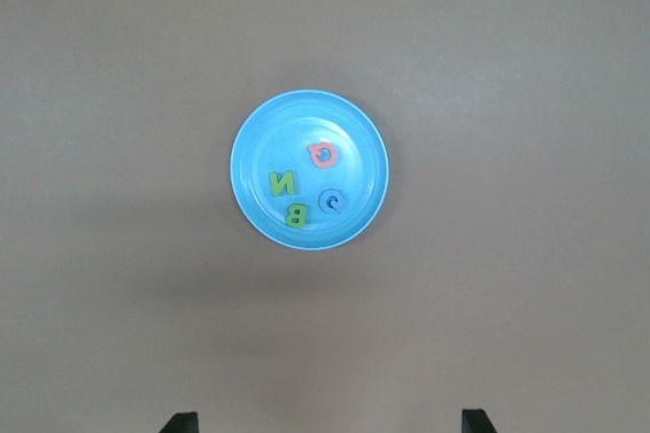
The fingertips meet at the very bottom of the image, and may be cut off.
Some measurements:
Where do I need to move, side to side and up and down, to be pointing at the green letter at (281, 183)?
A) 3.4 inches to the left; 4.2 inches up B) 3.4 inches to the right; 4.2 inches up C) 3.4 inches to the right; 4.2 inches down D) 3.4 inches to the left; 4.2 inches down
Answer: A)
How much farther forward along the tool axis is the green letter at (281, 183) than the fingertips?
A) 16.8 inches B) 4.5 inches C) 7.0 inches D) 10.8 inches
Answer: A)
